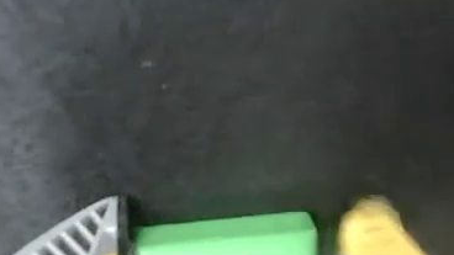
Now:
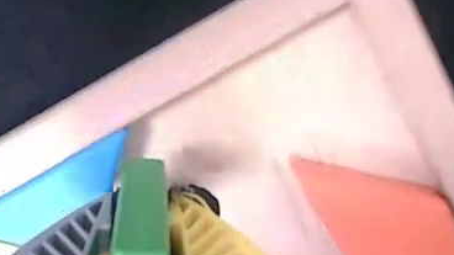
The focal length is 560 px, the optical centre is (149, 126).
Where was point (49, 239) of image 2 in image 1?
on the gripper
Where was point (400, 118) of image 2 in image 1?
out of view
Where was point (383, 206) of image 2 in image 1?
out of view
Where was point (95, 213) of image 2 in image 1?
on the gripper
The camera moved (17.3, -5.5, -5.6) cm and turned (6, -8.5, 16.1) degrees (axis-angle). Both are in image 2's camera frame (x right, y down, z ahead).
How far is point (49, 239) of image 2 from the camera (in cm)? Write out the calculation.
Match in image 1: it moves with the camera, so can't triangulate
Depth by eye ~ 10.7 cm
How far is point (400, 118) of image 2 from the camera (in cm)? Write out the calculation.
Match in image 1: out of view, so can't triangulate
Depth by eye ~ 11.7 cm
